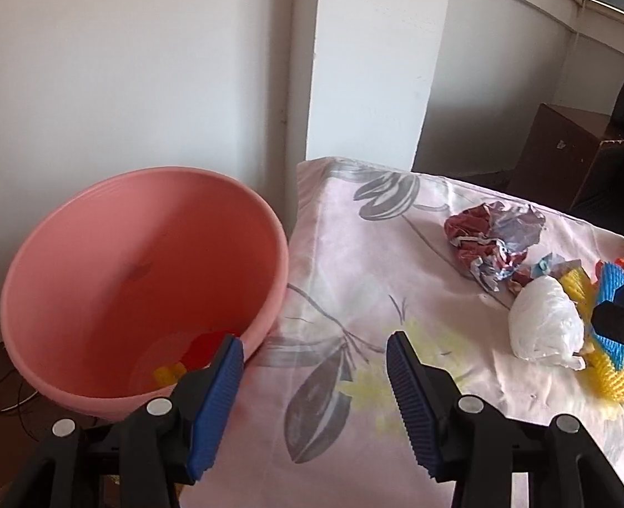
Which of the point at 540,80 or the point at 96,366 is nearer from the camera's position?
the point at 96,366

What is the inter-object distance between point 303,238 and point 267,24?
463 millimetres

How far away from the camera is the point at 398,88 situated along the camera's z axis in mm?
587

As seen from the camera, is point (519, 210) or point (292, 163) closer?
point (519, 210)

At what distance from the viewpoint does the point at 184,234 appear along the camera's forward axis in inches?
12.83

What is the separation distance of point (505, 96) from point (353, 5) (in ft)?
3.01

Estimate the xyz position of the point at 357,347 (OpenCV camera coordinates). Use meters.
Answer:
(0.030, 0.061, 0.216)

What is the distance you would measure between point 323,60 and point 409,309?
0.44m

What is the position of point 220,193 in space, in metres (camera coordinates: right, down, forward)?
(-0.079, -0.052, 0.284)

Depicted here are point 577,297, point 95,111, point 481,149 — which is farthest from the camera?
point 481,149

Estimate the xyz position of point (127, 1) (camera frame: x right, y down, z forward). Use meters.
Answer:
(-0.295, -0.400, 0.374)

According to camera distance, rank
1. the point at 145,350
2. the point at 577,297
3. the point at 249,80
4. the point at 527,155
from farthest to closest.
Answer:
1. the point at 527,155
2. the point at 249,80
3. the point at 145,350
4. the point at 577,297

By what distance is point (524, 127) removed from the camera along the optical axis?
120.7cm

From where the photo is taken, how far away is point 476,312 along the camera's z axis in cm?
24.6

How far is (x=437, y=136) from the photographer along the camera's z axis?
3.440 ft

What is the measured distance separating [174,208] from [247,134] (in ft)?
1.29

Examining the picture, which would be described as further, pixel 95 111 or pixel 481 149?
pixel 481 149

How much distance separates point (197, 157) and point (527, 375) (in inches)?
25.33

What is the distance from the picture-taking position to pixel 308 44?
0.48 meters

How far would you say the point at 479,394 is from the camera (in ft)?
0.64

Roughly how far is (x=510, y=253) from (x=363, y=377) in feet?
0.54

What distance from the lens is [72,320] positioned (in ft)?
0.86

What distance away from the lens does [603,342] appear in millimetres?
182
